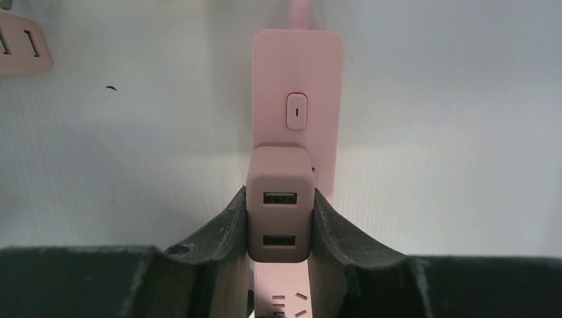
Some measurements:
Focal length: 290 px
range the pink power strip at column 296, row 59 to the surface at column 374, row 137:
0.072m
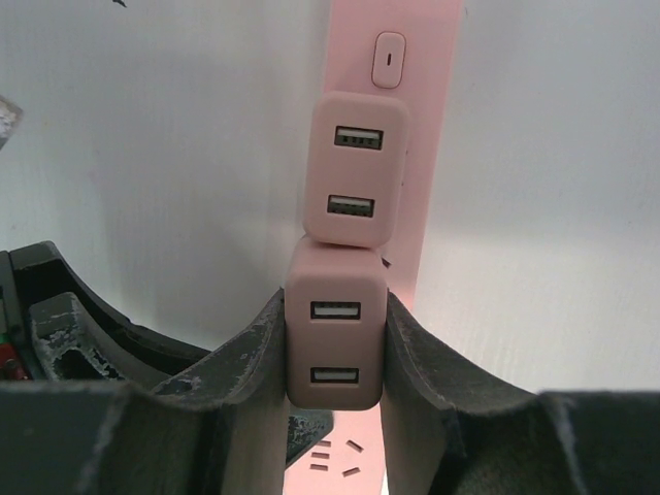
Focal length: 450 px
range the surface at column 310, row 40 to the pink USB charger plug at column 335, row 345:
0.126m
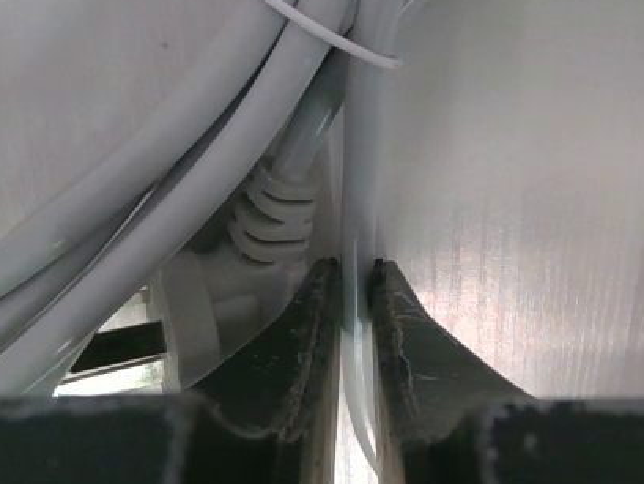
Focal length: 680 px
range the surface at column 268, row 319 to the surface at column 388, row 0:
0.074m
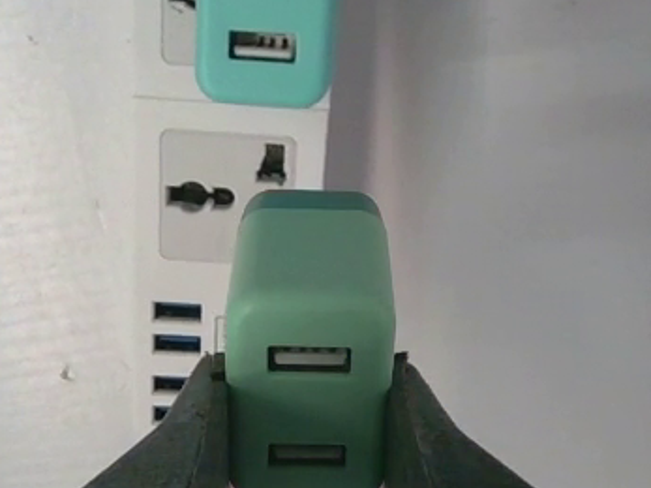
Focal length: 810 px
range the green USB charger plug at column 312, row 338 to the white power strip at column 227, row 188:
0.084m
